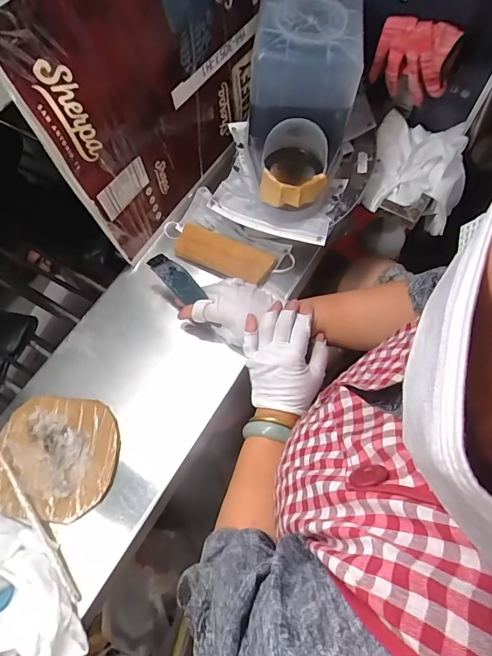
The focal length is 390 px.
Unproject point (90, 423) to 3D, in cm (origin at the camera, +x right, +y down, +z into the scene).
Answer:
(-19.5, 12.0, 50.0)

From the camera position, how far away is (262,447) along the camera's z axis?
44.2 cm

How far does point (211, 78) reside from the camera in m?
0.538

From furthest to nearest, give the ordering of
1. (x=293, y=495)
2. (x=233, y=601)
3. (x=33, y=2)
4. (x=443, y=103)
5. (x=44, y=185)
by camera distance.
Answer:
(x=44, y=185) > (x=443, y=103) > (x=33, y=2) > (x=293, y=495) > (x=233, y=601)

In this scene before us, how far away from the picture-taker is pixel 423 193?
58.6cm

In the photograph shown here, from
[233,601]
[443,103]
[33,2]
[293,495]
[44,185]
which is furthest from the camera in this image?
[44,185]

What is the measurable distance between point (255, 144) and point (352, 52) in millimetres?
157

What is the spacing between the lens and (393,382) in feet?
1.095

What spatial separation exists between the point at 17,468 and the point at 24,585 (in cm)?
12.3

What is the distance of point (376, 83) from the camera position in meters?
0.583

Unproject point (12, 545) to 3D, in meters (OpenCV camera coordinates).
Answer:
(-0.258, 0.240, 0.439)

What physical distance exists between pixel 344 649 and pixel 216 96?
61.9 centimetres

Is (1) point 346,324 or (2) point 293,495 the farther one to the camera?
(1) point 346,324

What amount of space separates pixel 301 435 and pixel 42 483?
32.8cm

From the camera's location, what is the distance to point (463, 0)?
0.488 m

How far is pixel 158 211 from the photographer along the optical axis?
0.600 meters

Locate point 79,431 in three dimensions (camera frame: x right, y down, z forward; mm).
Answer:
(-207, 128, 495)

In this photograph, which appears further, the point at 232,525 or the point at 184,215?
the point at 184,215

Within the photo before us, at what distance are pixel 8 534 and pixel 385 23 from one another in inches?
30.78

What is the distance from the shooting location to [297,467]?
319mm

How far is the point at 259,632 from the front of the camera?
0.229m

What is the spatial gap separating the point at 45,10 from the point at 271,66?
0.766ft

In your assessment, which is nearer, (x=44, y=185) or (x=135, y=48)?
(x=135, y=48)
